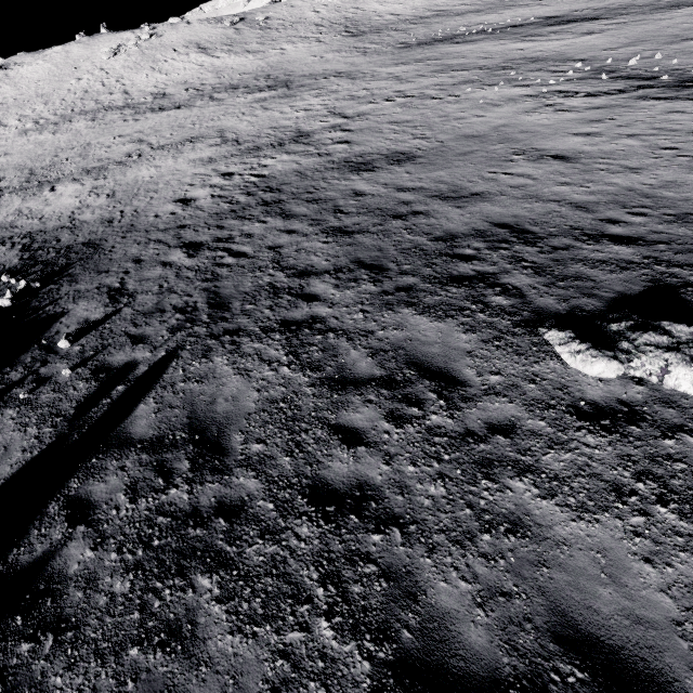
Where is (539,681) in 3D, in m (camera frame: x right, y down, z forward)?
(1.79, 3.11, 3.21)

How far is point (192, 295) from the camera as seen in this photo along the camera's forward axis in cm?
944

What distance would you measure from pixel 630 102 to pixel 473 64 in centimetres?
1423

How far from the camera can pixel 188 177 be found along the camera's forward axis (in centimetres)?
1859

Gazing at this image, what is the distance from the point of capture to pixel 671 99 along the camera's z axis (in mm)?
14688

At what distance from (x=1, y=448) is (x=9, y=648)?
3602 mm

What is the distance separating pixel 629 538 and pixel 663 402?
2.29 metres

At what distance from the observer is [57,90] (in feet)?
137

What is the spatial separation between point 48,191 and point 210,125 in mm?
11548

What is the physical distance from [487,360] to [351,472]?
10.4ft

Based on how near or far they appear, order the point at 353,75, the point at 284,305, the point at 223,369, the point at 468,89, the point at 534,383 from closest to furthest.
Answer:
the point at 534,383 → the point at 223,369 → the point at 284,305 → the point at 468,89 → the point at 353,75

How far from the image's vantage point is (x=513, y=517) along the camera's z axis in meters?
4.30

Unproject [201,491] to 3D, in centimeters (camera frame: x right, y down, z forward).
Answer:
(-213, 213, 511)

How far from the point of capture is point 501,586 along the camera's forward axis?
12.5ft

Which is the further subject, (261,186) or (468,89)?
(468,89)

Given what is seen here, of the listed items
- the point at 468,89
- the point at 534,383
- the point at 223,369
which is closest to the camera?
the point at 534,383

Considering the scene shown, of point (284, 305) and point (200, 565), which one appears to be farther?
point (284, 305)

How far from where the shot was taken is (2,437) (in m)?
6.36

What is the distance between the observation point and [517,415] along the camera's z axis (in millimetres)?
5340

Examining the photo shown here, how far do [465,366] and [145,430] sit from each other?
5.76 m

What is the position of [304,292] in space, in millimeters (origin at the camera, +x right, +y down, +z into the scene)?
(-1053, -1354, 8750)

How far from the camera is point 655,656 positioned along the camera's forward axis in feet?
10.6

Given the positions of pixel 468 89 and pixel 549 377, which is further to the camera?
pixel 468 89
